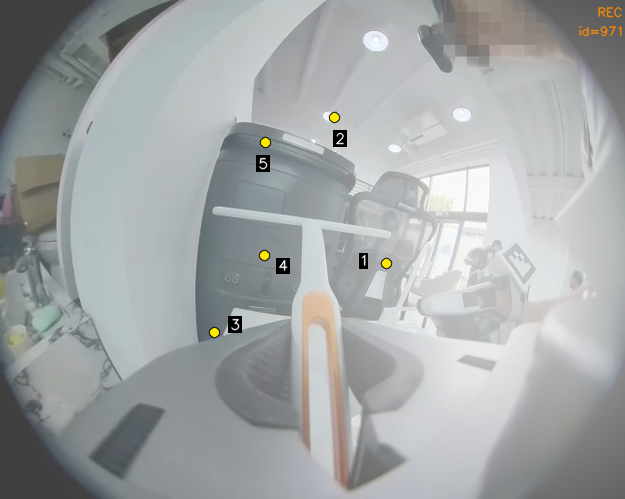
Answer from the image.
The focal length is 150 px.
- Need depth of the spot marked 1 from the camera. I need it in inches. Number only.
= 28.4
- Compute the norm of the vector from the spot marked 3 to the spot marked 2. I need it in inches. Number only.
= 247.8
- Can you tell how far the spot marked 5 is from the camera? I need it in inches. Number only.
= 14.5
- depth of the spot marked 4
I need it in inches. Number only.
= 17.9
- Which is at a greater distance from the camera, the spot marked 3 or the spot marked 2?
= spot marked 2
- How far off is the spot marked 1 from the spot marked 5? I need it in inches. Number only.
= 29.2
